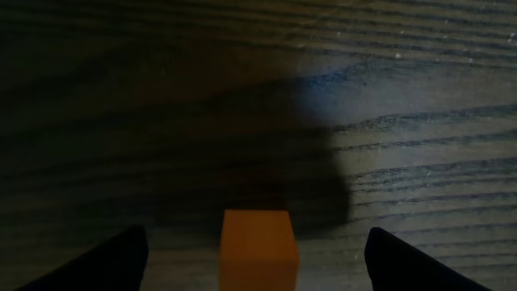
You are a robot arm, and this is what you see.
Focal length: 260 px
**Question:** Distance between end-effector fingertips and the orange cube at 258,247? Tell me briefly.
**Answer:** The distance separating the orange cube at 258,247 from the fingertips is 0.009 metres.

